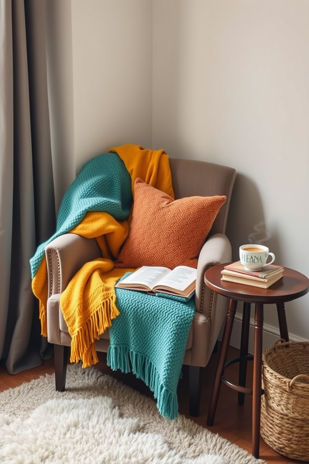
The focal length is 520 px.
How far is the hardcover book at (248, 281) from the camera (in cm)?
177.1
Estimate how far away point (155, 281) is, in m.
2.04
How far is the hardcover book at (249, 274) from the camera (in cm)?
179.5
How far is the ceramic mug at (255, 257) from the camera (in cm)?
178.6
